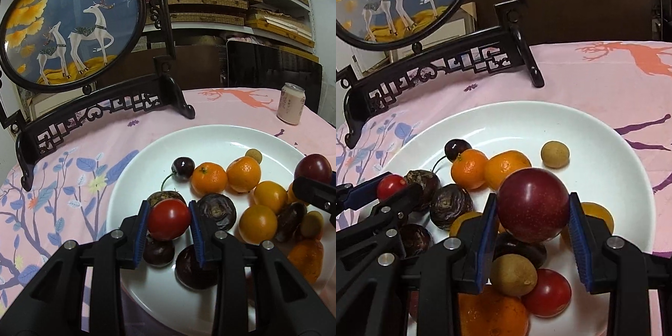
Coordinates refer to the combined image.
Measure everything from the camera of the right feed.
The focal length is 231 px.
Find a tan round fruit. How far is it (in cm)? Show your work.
Position in the image: (555, 153)
Edges: (540, 155), (569, 155)
Size in pixels = 569 − 540 = 29 px
Real size ≈ 2.6 cm
Distance from the camera = focal length × real size ÷ size in pixels = 231 × 2.6 ÷ 29 = 20.7 cm
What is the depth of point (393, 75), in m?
0.35
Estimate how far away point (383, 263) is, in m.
0.06
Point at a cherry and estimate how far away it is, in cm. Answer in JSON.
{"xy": [457, 149], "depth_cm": 21.5}
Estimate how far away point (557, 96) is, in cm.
31.8
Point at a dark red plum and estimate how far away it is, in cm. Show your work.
Position in the image: (533, 204)
Edges: (497, 205), (569, 205)
Size in pixels = 569 − 497 = 72 px
Real size ≈ 3.3 cm
Distance from the camera = focal length × real size ÷ size in pixels = 231 × 3.3 ÷ 72 = 10.6 cm
